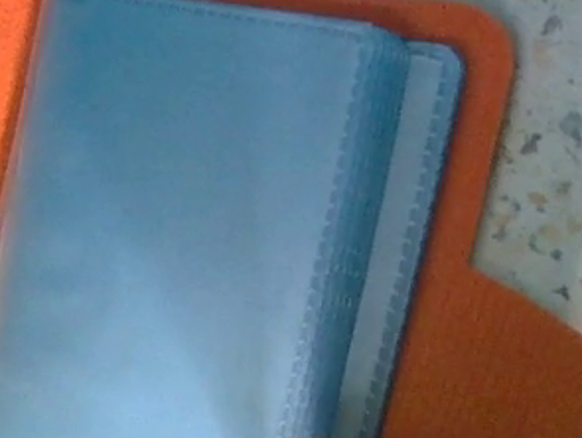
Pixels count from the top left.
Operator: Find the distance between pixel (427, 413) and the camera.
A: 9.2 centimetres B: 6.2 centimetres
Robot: A
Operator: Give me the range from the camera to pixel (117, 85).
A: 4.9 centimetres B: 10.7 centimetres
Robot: B
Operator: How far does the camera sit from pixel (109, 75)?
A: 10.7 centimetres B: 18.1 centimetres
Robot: A
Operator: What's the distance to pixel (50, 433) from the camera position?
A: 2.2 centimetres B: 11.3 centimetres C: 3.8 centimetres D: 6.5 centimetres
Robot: B
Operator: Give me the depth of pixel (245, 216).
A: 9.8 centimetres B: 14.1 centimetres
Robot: A
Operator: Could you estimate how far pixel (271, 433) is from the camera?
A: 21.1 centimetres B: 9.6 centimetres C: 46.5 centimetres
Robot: B
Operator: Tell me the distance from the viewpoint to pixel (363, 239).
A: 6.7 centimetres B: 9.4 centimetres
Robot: B
